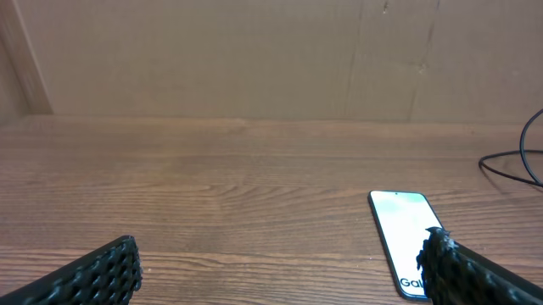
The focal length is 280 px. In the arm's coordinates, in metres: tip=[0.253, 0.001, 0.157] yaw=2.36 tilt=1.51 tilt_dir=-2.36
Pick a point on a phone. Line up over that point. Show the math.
Phone: at (404, 215)
Spot straight below the gripper: below the picture
Offset right in the picture ≈ 0.171 m
Offset up in the picture ≈ 0.192 m
Picture right, in the arm's axes = (cos(yaw), sin(yaw)) = (cos(2.36), sin(2.36)) = (-0.710, 0.704)
Picture up, in the arm's axes = (-sin(yaw), cos(yaw)) = (-0.704, -0.710)
Move = offset right · picture right + offset up · picture up = 0.171 · (-0.710, 0.704) + 0.192 · (-0.704, -0.710) = (-0.257, -0.016) m
Target = tip + move = (0.253, 0.001) + (-0.257, -0.016) = (-0.004, -0.015) m
Length of the move = √((-0.257)² + (-0.016)²) = 0.257 m
Lined up to begin with (within 0.02 m)? 0.257 ≥ 0.02, so no
